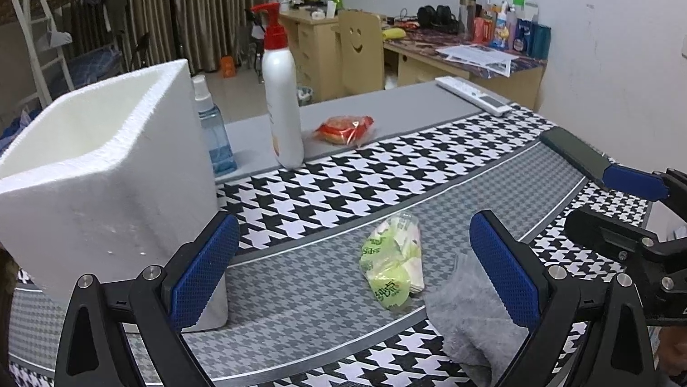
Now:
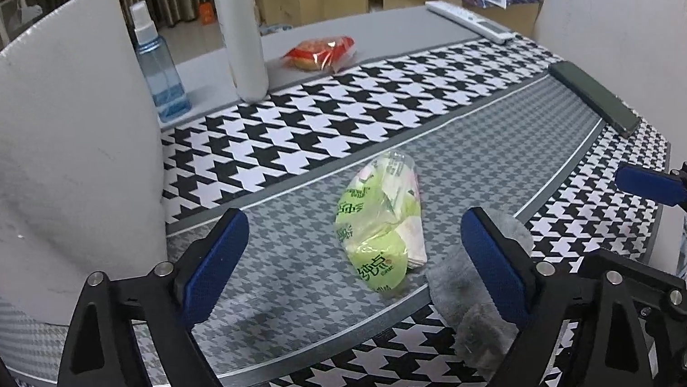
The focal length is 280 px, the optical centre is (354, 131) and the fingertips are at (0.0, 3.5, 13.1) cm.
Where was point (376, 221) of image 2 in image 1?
[389, 259]
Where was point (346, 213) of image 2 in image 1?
[368, 254]
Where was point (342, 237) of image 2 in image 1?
[365, 269]
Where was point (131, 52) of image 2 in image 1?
[198, 119]
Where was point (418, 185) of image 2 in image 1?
[420, 237]
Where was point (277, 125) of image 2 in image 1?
[312, 189]
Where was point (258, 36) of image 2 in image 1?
[298, 116]
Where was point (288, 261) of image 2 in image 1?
[324, 287]
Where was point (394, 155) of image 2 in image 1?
[403, 215]
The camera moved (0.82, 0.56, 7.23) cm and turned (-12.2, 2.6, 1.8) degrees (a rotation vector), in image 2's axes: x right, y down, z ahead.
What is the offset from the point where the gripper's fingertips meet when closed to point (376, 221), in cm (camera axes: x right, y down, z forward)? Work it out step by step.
In image 1: (389, 259)
Lens distortion: too large to triangulate
Estimated depth ≈ 14.0 cm
Right of the camera ≈ 1.2 cm
Down from the camera ≈ 4.7 cm
From the fingertips = (right, down, depth) - fingertips = (1.2, 4.7, 14.0) - (0.0, 3.5, 13.1) = (1.2, 1.2, 0.9) cm
Between the fingers? maybe
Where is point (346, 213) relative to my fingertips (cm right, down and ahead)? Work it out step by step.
In image 1: (368, 254)
Lens distortion: too large to triangulate
Estimated depth ≈ 15.3 cm
Right of the camera ≈ -0.4 cm
Down from the camera ≈ 4.7 cm
From the fingertips = (right, down, depth) - fingertips = (-0.4, 4.7, 15.3) - (0.0, 3.5, 13.1) = (-0.4, 1.2, 2.2) cm
Between the fingers? no
